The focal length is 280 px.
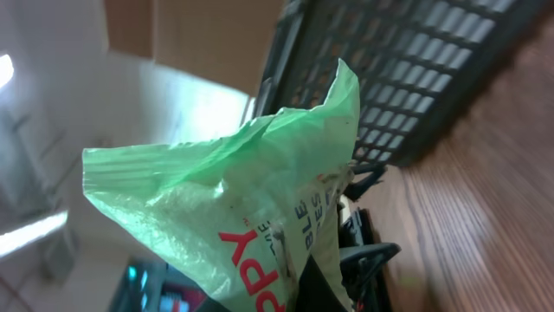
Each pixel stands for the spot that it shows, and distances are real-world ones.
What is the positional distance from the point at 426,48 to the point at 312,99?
154mm

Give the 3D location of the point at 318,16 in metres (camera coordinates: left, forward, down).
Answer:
(-0.050, 0.314, -0.155)

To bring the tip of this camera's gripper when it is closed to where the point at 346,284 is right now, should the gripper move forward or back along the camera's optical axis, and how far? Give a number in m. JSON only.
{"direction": "forward", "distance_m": 0.215}

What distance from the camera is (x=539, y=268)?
26.5 cm

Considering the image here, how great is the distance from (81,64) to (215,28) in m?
2.050

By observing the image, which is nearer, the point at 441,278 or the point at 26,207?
the point at 441,278

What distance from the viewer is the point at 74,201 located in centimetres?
321.2

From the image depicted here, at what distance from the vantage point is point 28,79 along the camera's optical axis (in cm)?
241.1

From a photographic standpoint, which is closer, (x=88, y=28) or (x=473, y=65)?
(x=473, y=65)

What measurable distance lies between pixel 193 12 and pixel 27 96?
2.652 m

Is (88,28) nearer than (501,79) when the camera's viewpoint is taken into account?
No

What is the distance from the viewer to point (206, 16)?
775 mm

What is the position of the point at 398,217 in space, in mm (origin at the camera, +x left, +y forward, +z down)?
(-213, 479, 108)

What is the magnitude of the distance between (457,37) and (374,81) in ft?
0.353

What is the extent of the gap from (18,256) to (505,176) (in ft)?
13.645

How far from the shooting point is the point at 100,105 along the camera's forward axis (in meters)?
2.459

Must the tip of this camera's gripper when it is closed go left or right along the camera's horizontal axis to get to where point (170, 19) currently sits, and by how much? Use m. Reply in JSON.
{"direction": "left", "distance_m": 0.300}

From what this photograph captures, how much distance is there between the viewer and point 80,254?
363.7 cm

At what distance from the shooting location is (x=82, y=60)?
86.95 inches

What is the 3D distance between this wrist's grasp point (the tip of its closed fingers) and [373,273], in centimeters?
24.3

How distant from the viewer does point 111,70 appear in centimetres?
221.1

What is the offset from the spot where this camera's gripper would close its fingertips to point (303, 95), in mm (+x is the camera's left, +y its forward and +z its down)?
(-40, 292, -116)

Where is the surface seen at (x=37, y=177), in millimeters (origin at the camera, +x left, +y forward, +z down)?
(2549, 2991, 240)

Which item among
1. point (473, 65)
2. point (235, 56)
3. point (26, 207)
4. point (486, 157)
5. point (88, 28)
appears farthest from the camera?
point (26, 207)

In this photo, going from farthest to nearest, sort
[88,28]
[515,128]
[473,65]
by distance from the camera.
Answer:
[88,28] → [473,65] → [515,128]

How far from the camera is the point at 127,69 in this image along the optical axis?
217.0 centimetres

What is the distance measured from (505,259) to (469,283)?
0.053m
